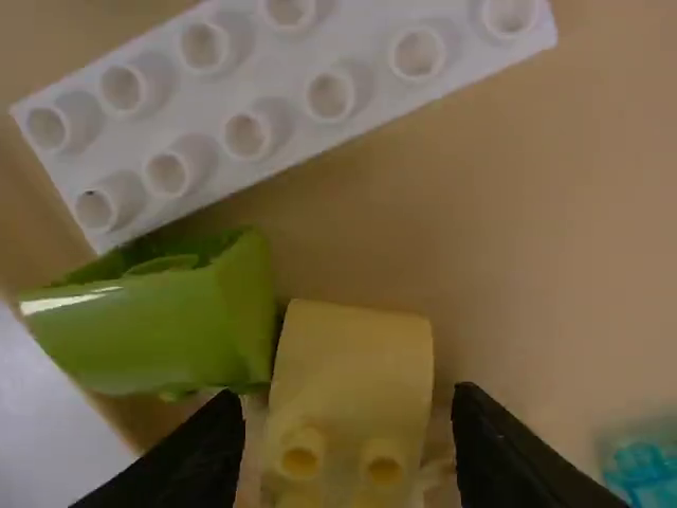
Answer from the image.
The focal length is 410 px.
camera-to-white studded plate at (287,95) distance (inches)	3.0
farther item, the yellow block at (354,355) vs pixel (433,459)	pixel (433,459)
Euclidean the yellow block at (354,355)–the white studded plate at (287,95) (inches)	2.0
